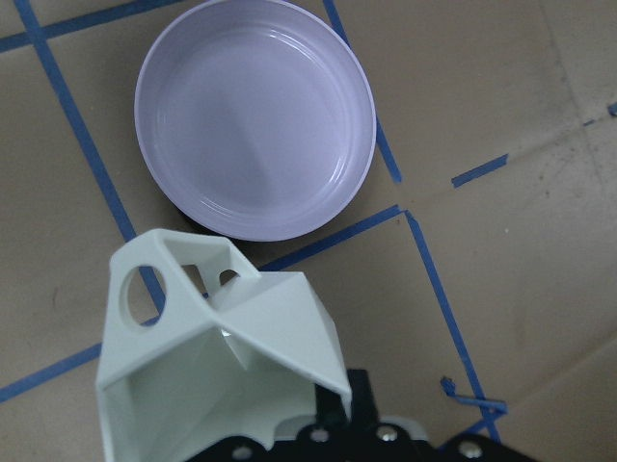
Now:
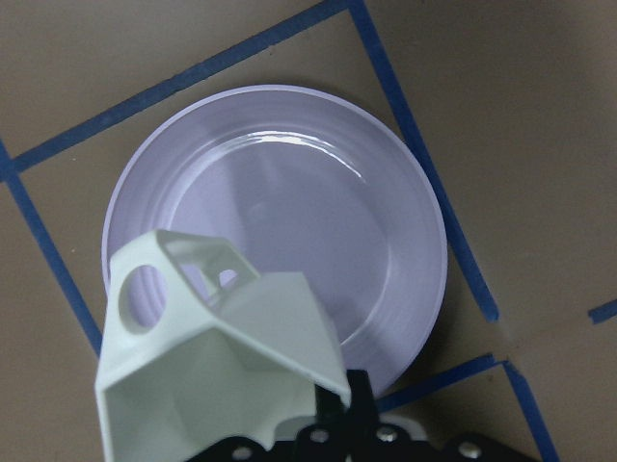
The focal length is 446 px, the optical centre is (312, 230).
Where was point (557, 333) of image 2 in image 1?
[434, 192]
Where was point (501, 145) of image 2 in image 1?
[398, 70]
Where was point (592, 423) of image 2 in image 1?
[456, 253]
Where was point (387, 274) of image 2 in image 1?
[333, 145]
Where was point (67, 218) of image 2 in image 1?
[88, 80]
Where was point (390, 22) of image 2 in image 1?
out of view
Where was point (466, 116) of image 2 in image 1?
[378, 49]
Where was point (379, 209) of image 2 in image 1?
[329, 99]
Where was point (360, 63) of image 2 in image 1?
[316, 4]
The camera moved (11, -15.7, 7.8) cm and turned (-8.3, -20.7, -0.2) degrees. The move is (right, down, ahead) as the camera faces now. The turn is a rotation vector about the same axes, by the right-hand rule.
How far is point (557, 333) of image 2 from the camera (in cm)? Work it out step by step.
Match in image 1: (434, 192)
Lens distortion: small
Without the rotation = (434, 192) rotated by (8.3, 20.7, 0.2) degrees = (643, 112)
Disparity in y = 112 - 333 = -221 px
Pixels from centre = 112 - 230 = -118 px
Depth = (focal length * move down - pixels from centre * move ahead) / disparity = (446 * (-15.7) - (-118) * 7.8) / (-221) = (-7002.2 - (-920.4)) / (-221) = -6081.8 / (-221) = 27.5 cm
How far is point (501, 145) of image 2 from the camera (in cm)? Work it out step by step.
Match in image 1: (398, 70)
Lens distortion: small
Without the rotation = (398, 70) rotated by (8.3, 20.7, 0.2) degrees = (602, -41)
Disparity in y = -41 - 145 = -186 px
Pixels from centre = -41 - 230 = -271 px
Depth = (focal length * move down - pixels from centre * move ahead) / disparity = (446 * (-15.7) - (-271) * 7.8) / (-186) = (-7002.2 - (-2113.8)) / (-186) = -4888.4 / (-186) = 26.3 cm
